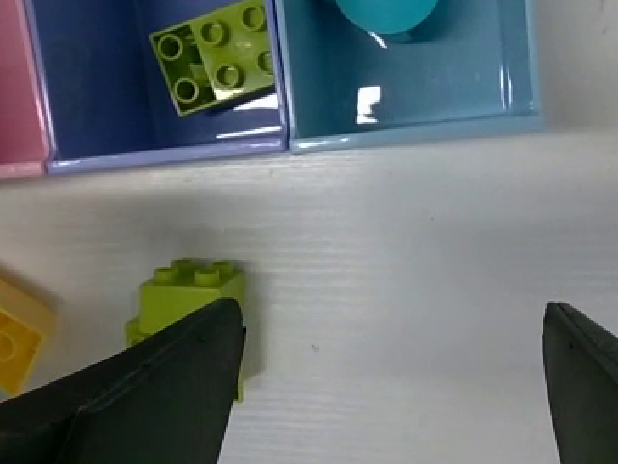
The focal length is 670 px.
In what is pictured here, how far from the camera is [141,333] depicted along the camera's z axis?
27.1 centimetres

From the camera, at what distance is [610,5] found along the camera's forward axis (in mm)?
238

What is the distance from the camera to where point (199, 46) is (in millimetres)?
250

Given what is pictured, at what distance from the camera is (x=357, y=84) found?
0.26m

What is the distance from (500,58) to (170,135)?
13.3 centimetres

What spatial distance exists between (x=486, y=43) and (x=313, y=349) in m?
0.14

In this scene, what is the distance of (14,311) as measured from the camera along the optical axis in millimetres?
287

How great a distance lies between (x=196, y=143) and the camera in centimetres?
27.5

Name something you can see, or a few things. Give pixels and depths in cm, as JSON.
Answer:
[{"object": "tray", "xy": [401, 135], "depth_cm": 18.8}]

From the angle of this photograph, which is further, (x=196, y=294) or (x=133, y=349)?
(x=196, y=294)

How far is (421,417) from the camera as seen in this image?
278 mm

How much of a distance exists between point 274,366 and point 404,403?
58 millimetres

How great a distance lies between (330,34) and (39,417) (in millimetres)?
196

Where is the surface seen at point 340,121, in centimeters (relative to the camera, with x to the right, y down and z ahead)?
(1.3, -4.3, 26.1)

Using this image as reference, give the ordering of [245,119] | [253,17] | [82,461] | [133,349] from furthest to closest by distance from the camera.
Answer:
[245,119] → [253,17] → [133,349] → [82,461]

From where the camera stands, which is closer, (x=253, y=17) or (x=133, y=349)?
(x=133, y=349)

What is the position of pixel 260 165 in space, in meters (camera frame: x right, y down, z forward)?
(-0.019, -0.027, 0.275)

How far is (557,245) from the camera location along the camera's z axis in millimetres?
255
